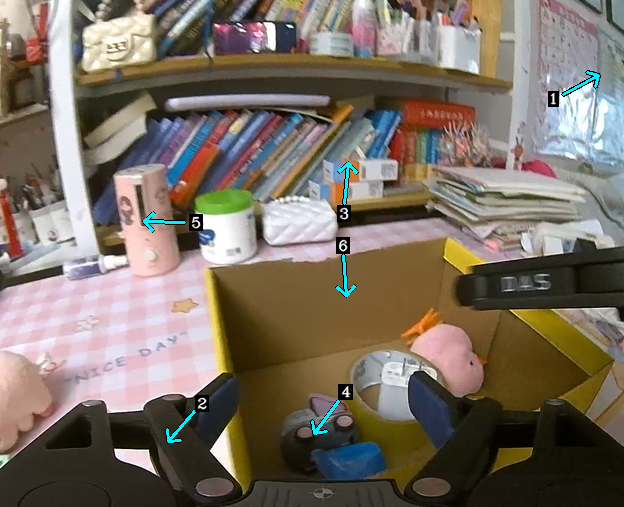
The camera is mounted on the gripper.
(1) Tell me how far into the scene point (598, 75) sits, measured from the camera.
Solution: approx. 46.5 in
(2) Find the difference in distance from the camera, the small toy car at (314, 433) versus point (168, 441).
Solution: approx. 6.5 in
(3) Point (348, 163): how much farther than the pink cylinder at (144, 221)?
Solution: approx. 8.5 in
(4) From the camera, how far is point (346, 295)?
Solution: approx. 13.8 in
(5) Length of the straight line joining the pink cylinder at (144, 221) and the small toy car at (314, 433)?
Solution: approx. 15.9 in
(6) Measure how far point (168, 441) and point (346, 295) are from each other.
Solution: approx. 11.2 in
